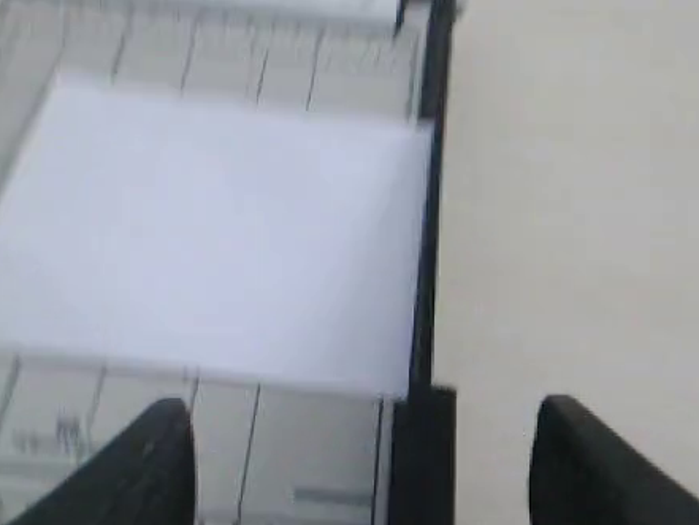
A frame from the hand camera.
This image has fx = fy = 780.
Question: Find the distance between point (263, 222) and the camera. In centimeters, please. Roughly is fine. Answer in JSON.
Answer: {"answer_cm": 29}

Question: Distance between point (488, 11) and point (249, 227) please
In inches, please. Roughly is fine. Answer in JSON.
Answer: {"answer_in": 8}

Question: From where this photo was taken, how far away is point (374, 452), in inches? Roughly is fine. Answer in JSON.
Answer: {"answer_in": 10}

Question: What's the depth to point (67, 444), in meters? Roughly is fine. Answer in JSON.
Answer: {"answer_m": 0.25}

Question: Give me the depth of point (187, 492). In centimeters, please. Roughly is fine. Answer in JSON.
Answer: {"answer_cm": 11}

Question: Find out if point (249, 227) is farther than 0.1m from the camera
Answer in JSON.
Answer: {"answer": true}

